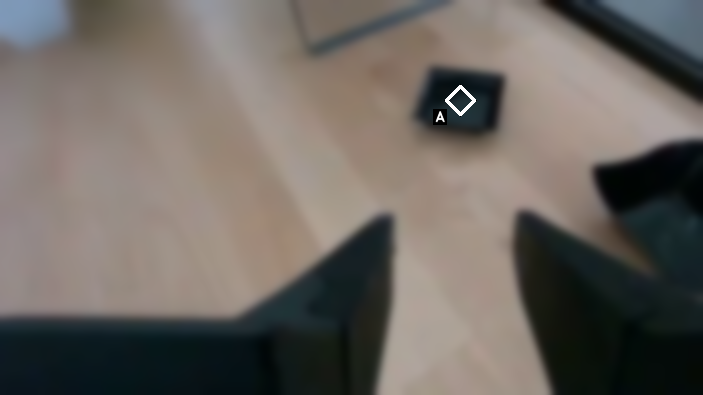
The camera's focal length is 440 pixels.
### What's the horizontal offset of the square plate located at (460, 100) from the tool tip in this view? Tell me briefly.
From here, 0.029 metres right.

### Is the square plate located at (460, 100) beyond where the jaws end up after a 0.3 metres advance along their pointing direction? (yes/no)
No

